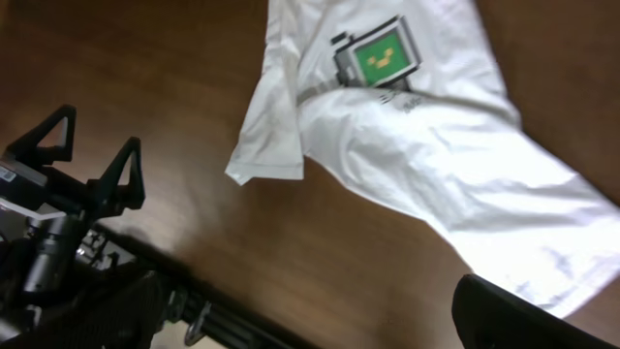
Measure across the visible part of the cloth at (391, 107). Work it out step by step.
Physical size ≈ 49.6 cm
Opposite edges: (264, 55), (604, 196)
Apparent size = sqrt((604 - 264)^2 + (196 - 55)^2) = 368 px
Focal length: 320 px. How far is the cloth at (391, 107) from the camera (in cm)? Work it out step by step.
Depth = focal length * physical size / apparent size = 320 * 49.6 / 368 = 43.1 cm
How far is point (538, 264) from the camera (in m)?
0.39
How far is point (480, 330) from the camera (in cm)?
8.2
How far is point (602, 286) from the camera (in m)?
0.37
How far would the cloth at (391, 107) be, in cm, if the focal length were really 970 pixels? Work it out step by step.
Depth = focal length * physical size / apparent size = 970 * 49.6 / 368 = 130.7 cm
